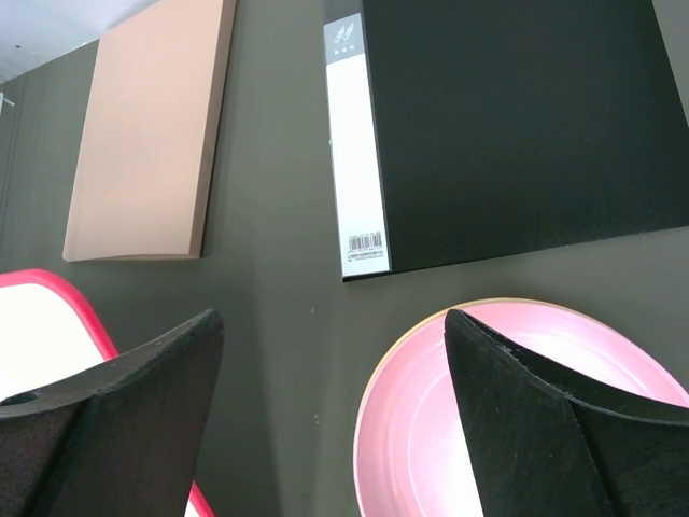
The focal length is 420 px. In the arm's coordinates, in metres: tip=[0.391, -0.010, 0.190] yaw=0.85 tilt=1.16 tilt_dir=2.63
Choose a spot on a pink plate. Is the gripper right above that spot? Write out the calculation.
Pink plate: pixel (412, 467)
Going straight down, the gripper lands at: (433, 341)
Offset right in the image ≈ -0.022 m
Offset up in the image ≈ -0.084 m
Image right, in the arm's axes = (cos(yaw), sin(yaw)) = (cos(0.85), sin(0.85)) = (0.660, 0.751)
Image up, in the arm's axes = (-sin(yaw), cos(yaw)) = (-0.751, 0.660)
Move = offset right × image right + offset up × image up = -0.022 × (0.660, 0.751) + (-0.084) × (-0.751, 0.660) = (0.049, -0.072) m
New position = tip + move = (0.391, -0.010) + (0.049, -0.072) = (0.440, -0.082) m
Length of the move = √(0.049² + (-0.072)²) = 0.087 m
Lined up (within 0.02 m)? 0.087 ≥ 0.02, so no
